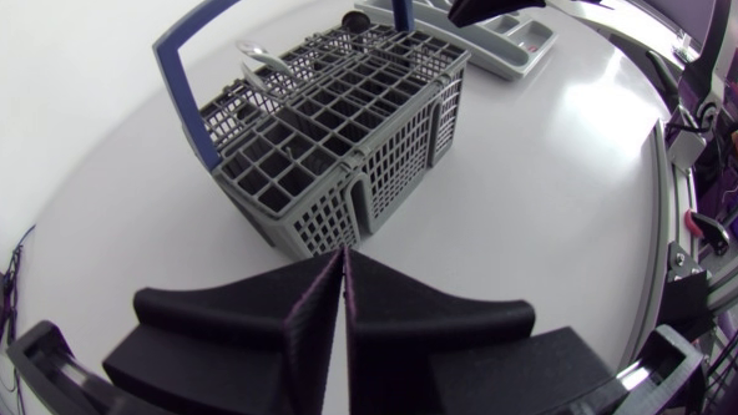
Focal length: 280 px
Question: I'm trying to figure out if the spot at column 514, row 21 or the spot at column 407, row 286 is closer to the camera. Which? Reply in plain English.
Answer: In the comparison between the spot at column 514, row 21 and the spot at column 407, row 286, the closer to the camera is the spot at column 407, row 286.

Question: Tell me the distance from the viewpoint to the spot at column 132, row 181. (in centimetres) Reply in plain English.
Answer: In this image, the depth of the spot at column 132, row 181 is roughly 32.9 cm.

Question: Which would the camera see as farther away: the spot at column 312, row 40 or the spot at column 364, row 111? Reply in plain English.
Answer: Of the spot at column 312, row 40 and the spot at column 364, row 111, the one with the larger depth is the spot at column 312, row 40.

Question: What's the distance to the spot at column 205, row 28 from the camera position (centimetres)? Reply in plain English.
Answer: The image puts the spot at column 205, row 28 at a depth of 47.5 cm.

Question: Give the depth of the spot at column 501, row 80 relative to the camera. (in centimetres) Reply in plain English.
Answer: Relative to the camera, the spot at column 501, row 80 sits at a depth of 37.8 cm.

